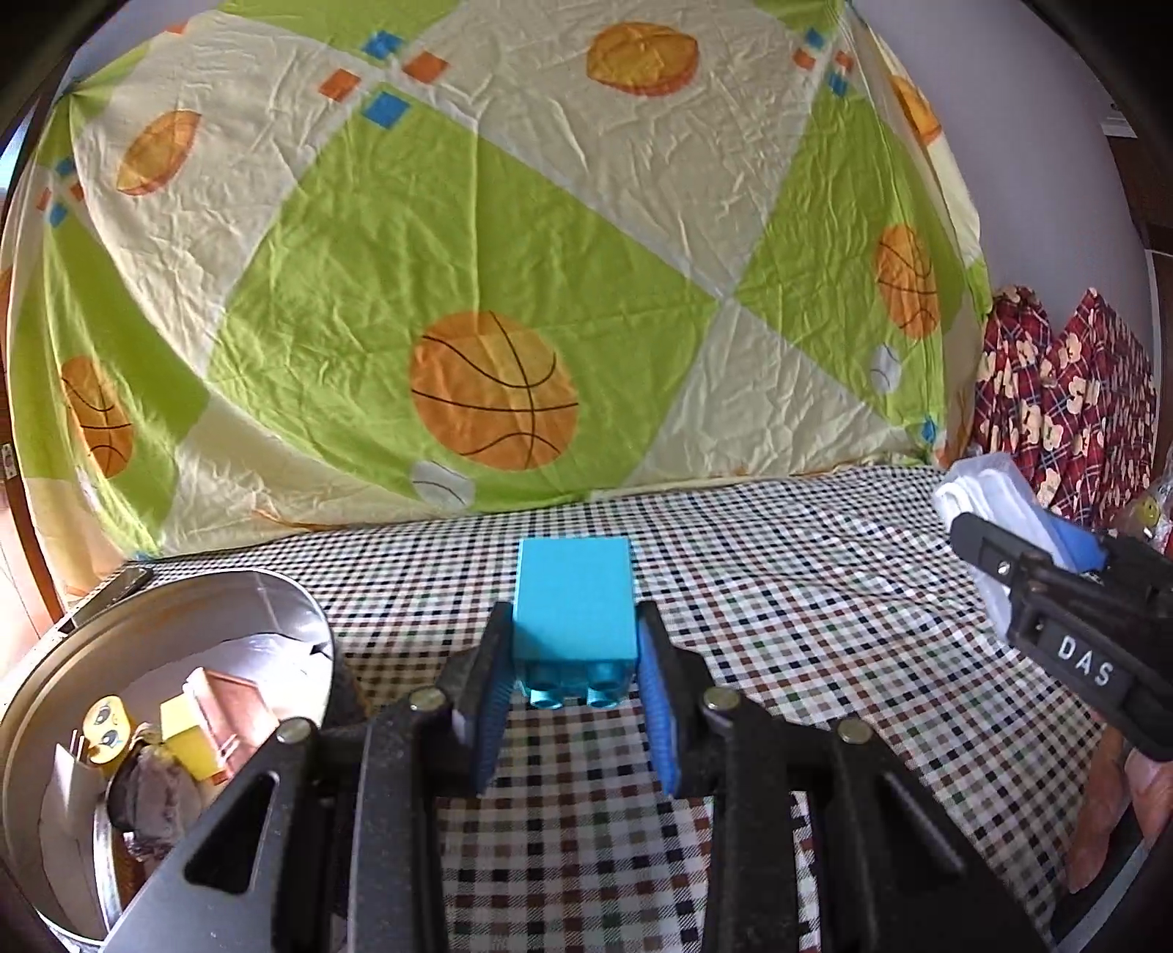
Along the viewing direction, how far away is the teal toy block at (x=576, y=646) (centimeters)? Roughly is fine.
approximately 11 centimeters
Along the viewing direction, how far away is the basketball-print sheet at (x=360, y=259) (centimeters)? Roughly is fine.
approximately 33 centimeters
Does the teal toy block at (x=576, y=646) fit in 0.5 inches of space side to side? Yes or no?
no
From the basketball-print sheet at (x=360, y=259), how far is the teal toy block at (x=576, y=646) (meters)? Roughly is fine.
approximately 0.39 meters
